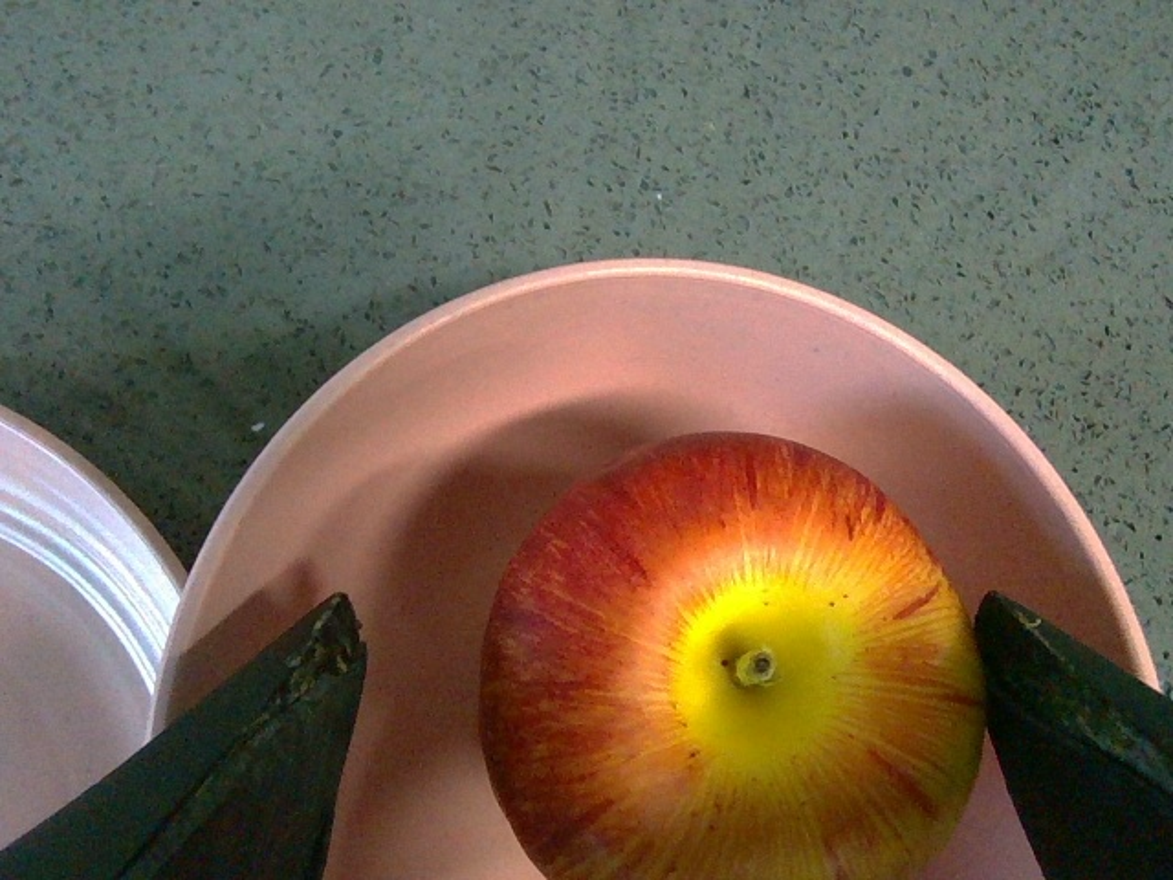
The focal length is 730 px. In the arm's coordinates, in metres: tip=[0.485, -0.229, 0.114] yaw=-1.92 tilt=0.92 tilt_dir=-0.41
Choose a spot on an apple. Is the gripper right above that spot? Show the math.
Apple: pixel (730, 668)
Going straight down, the gripper lands at: (650, 604)
Error right in the picture ≈ 0.007 m
Error up in the picture ≈ -0.010 m
Picture right, in the arm's axes = (cos(yaw), sin(yaw)) = (cos(-1.92), sin(-1.92)) = (-0.342, -0.940)
Picture up, in the arm's axes = (-sin(yaw), cos(yaw)) = (0.940, -0.342)
Move = error right × picture right + error up × picture up = 0.007 × (-0.342, -0.940) + (-0.010) × (0.940, -0.342) = (-0.012, -0.003) m
Goal = tip + move = (0.485, -0.229) + (-0.012, -0.003) = (0.473, -0.232) m
Distance to move = √((-0.012)² + (-0.003)²) = 0.012 m
Lined up (within 0.02 m)? 0.012 < 0.02, so yes
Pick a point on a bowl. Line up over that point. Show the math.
Bowl: pixel (393, 495)
Going straight down, the gripper lands at: (650, 604)
Error right in the picture ≈ -0.039 m
Error up in the picture ≈ 0.020 m
Picture right, in the arm's axes = (cos(yaw), sin(yaw)) = (cos(-1.92), sin(-1.92)) = (-0.342, -0.940)
Picture up, in the arm's axes = (-sin(yaw), cos(yaw)) = (0.940, -0.342)
Move = error right × picture right + error up × picture up = -0.039 × (-0.342, -0.940) + 0.020 × (0.940, -0.342) = (0.032, 0.030) m
Goal = tip + move = (0.485, -0.229) + (0.032, 0.030) = (0.517, -0.199) m
Distance to move = √(0.032² + 0.030²) = 0.044 m
Lined up already (within 0.02 m)? 0.044 ≥ 0.02, so no
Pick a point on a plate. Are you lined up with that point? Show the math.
Plate: pixel (92, 578)
Going straight down, the gripper lands at: (650, 604)
Error right in the picture ≈ -0.093 m
Error up in the picture ≈ 0.008 m
Picture right, in the arm's axes = (cos(yaw), sin(yaw)) = (cos(-1.92), sin(-1.92)) = (-0.342, -0.940)
Picture up, in the arm's axes = (-sin(yaw), cos(yaw)) = (0.940, -0.342)
Move = error right × picture right + error up × picture up = -0.093 × (-0.342, -0.940) + 0.008 × (0.940, -0.342) = (0.039, 0.085) m
Goal = tip + move = (0.485, -0.229) + (0.039, 0.085) = (0.524, -0.144) m
Distance to move = √(0.039² + 0.085²) = 0.094 m
Lined up (within 0.02 m)? 0.094 ≥ 0.02, so no
